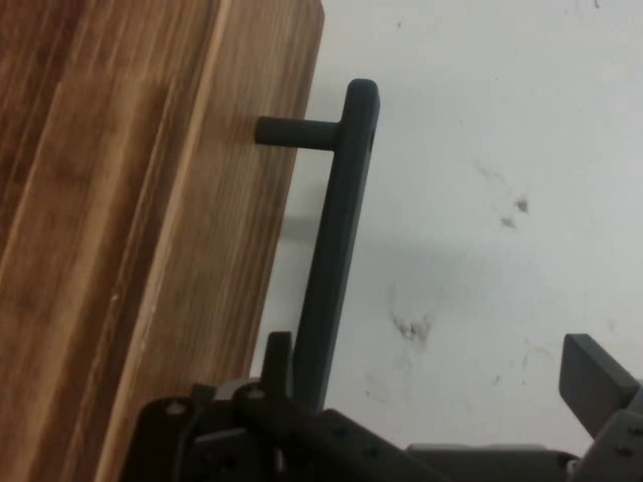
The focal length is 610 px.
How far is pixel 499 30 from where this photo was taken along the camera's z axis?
0.351m

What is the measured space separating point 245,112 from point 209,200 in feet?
0.159

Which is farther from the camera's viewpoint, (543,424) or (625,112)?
(625,112)

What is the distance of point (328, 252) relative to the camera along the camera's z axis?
0.855 feet

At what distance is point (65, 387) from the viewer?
0.200 meters

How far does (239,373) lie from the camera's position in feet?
1.007

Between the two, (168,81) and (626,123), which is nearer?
(168,81)

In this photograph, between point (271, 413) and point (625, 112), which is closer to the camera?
point (271, 413)

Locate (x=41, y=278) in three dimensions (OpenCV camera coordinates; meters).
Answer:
(-0.097, 0.013, 0.211)

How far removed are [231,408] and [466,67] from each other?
277 millimetres

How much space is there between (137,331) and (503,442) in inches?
7.11

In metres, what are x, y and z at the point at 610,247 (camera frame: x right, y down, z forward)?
(0.143, 0.004, 0.304)

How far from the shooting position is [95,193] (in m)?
0.217

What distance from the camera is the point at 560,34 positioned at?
0.342 meters

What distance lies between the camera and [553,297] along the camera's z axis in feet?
0.995

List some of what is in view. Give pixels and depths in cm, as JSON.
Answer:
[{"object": "black bar handle", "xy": [336, 252], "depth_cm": 26.0}]

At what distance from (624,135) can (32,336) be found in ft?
0.955

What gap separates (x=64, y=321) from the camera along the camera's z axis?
20.5 cm
